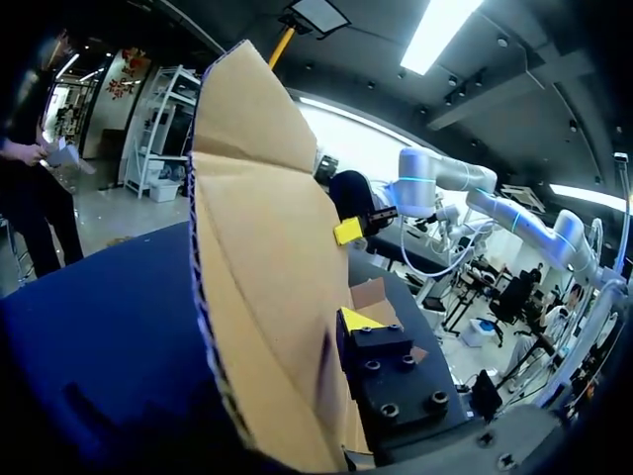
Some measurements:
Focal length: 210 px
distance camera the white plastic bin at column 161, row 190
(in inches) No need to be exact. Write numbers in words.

Eighty-five inches.

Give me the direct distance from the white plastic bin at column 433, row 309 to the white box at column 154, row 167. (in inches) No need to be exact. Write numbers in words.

One hundred forty-four inches.

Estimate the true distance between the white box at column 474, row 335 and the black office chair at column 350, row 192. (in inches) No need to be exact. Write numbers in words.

One hundred two inches.

